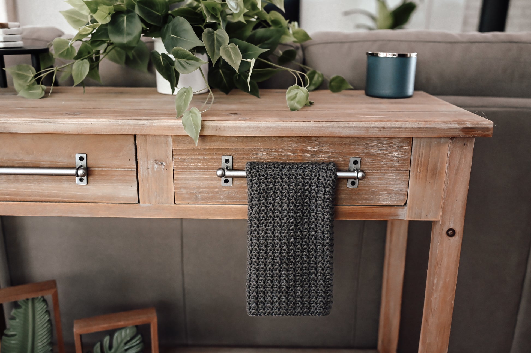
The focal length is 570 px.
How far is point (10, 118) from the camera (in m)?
0.895
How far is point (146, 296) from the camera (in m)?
1.419
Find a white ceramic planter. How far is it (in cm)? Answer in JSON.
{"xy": [182, 78], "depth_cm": 110.8}
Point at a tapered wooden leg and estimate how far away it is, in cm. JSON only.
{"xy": [392, 285], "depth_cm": 132.1}
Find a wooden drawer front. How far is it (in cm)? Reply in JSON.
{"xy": [294, 148], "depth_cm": 92.2}
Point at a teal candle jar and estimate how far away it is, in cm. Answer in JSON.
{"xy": [391, 74], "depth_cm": 109.3}
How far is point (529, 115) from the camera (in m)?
1.192
